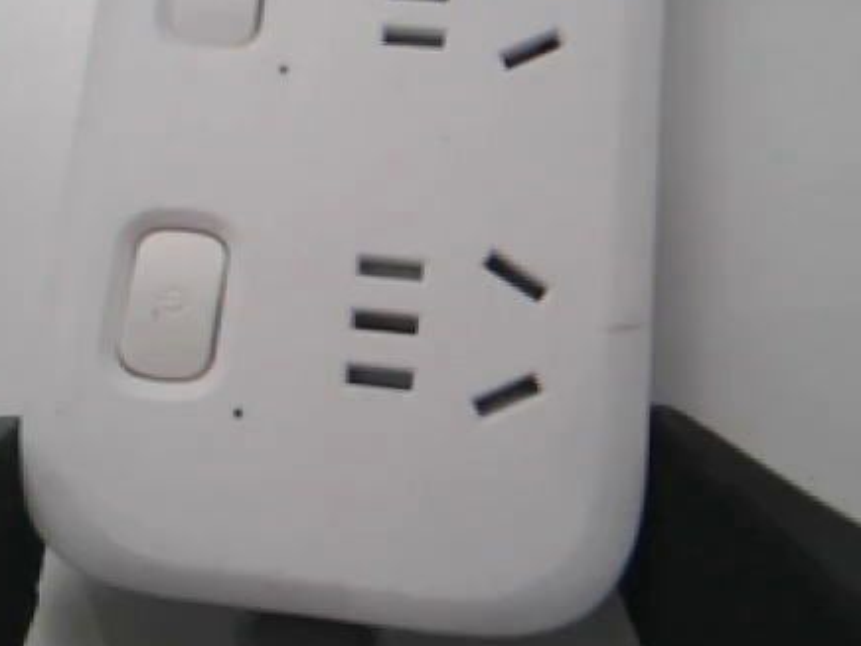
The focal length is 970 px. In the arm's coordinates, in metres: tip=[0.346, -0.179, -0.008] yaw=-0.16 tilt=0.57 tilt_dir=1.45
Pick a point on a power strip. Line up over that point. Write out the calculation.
Power strip: pixel (344, 226)
Going straight down, the gripper lands at: (333, 521)
Gap right in the image ≈ 0.002 m
Gap up in the image ≈ 0.034 m
Image right, in the arm's axes = (cos(yaw), sin(yaw)) = (cos(-0.16), sin(-0.16)) = (0.987, -0.159)
Image up, in the arm's axes = (-sin(yaw), cos(yaw)) = (0.159, 0.987)
Move = gap right · image right + gap up · image up = 0.002 · (0.987, -0.159) + 0.034 · (0.159, 0.987) = (0.007, 0.033) m
Target = tip + move = (0.346, -0.179) + (0.007, 0.033) = (0.353, -0.146) m
Distance to move = √(0.007² + 0.033²) = 0.034 m
Lined up to begin with (within 0.02 m)? 0.034 ≥ 0.02, so no
